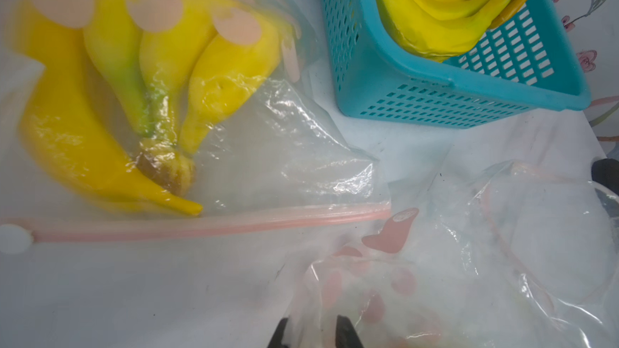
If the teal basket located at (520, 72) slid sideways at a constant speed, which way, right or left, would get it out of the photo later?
Left.
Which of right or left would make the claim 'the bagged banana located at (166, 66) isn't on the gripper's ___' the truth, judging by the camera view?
Right.
